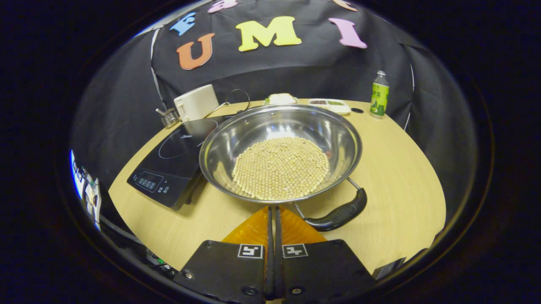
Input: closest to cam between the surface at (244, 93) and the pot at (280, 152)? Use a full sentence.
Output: Comparing the surface at (244, 93) and the pot at (280, 152), the smaller distance from the camera belongs to the pot at (280, 152).
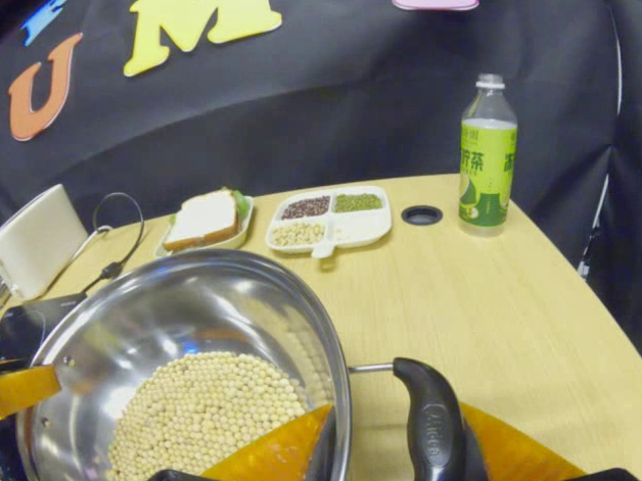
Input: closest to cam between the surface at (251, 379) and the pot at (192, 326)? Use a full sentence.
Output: Comparing the surface at (251, 379) and the pot at (192, 326), the smaller distance from the camera belongs to the surface at (251, 379).
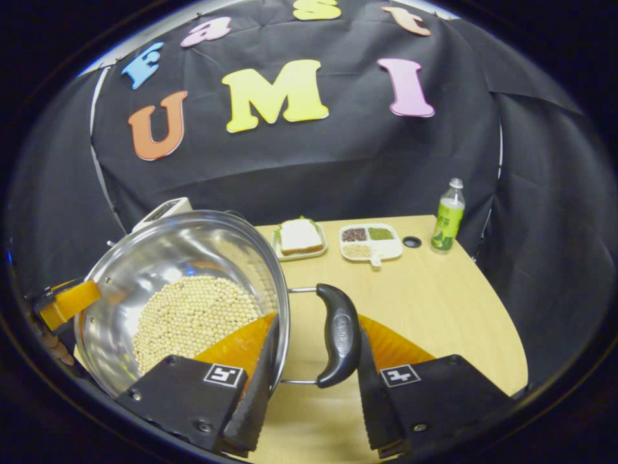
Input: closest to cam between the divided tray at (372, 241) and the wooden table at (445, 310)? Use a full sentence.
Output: Comparing the divided tray at (372, 241) and the wooden table at (445, 310), the smaller distance from the camera belongs to the wooden table.
